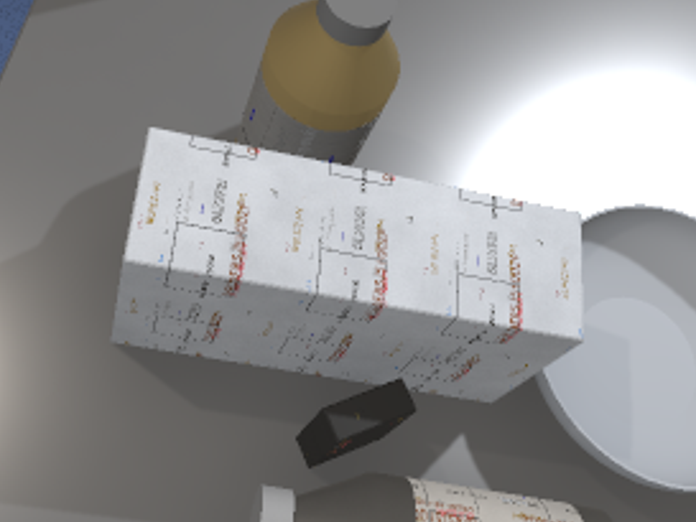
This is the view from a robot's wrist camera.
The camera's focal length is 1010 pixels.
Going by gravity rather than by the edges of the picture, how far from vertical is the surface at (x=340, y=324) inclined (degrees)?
0
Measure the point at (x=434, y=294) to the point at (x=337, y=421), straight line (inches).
2.6
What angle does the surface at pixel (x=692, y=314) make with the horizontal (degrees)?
22
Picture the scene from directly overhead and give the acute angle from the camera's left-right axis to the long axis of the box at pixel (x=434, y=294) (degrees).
5
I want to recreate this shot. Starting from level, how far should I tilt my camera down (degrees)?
63
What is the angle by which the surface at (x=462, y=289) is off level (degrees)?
0
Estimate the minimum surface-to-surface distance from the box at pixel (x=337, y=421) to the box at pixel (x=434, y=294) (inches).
0.5
